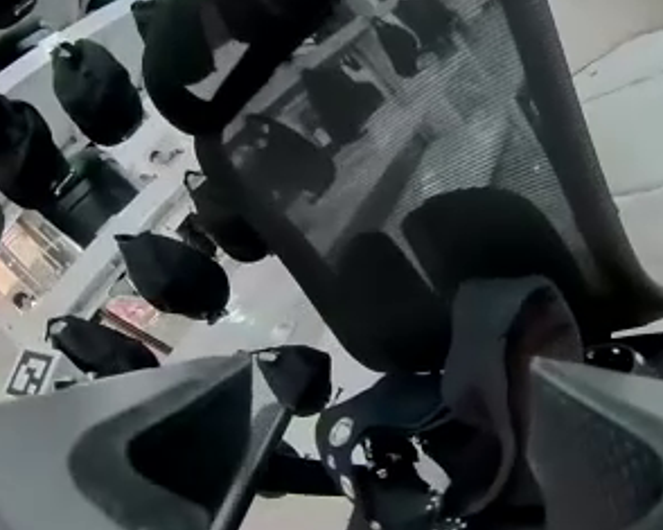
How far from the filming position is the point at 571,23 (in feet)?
2.016

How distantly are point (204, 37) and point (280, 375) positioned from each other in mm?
668

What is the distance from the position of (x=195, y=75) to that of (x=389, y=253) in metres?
0.334

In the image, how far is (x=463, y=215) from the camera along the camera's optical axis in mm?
331

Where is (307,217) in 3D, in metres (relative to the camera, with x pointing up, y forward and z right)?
(0.064, 0.464, -0.033)

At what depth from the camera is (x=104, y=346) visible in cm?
57.9

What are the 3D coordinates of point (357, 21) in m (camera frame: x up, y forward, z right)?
(0.239, 0.281, 0.020)

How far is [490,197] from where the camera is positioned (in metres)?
0.304

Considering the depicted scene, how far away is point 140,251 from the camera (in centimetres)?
62.5

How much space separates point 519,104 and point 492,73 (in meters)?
0.036

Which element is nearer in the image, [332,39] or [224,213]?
[332,39]

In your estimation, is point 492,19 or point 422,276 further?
point 422,276

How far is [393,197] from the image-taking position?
370 mm

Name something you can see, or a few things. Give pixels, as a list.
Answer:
- bag (422, 467)

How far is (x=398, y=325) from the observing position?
18.62 inches

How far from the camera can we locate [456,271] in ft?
1.221

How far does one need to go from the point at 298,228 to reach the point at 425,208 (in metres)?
0.197

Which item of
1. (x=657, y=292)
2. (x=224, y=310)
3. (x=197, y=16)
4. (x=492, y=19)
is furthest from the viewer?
(x=224, y=310)
